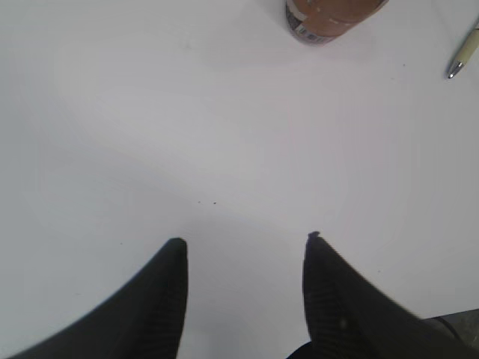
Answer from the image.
> what sideways move puts the gripper in line with the bottle at (316, 22) in centimeters? No need to be exact.
Right: 5 centimeters.
> Would a 40 centimeters advance of the TCP along its approach vector fall short of the bottle at (316, 22)?
No.
> By how much should the gripper move forward to bring its tips level with the pen at (471, 43) in centimeters? No need to be exact.
26 centimeters.
> To line the hand up with the pen at (471, 43), how far left or right, and how far up or down in centimeters? No need to be exact.
Right: 21 centimeters, then up: 6 centimeters.
